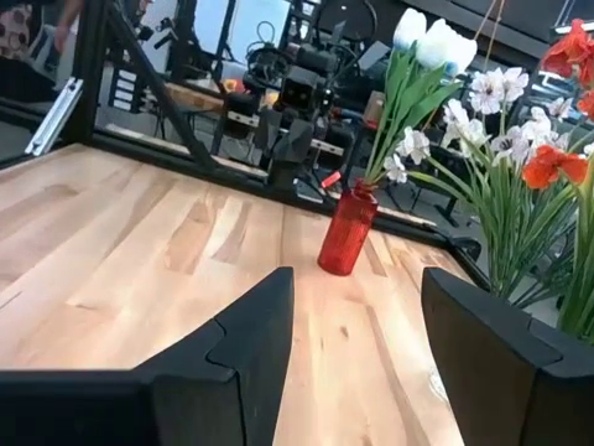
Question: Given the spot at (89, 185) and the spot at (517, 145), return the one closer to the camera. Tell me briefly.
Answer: The spot at (517, 145) sits closer.

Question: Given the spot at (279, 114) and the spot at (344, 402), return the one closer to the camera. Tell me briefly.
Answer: The spot at (344, 402) sits closer.

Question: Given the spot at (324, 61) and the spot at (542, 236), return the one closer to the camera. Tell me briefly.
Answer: The spot at (542, 236) sits closer.

